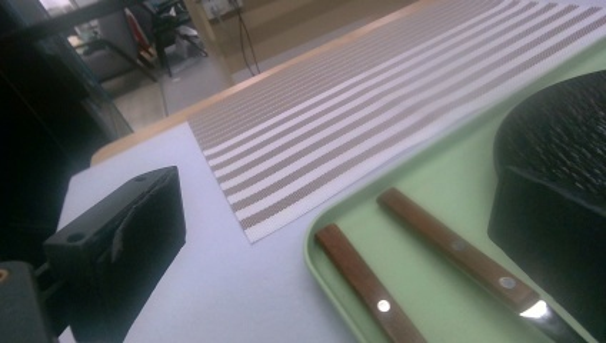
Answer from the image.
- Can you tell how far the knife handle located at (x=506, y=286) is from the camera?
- 13.6 cm
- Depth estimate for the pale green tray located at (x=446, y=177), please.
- 21.1 cm
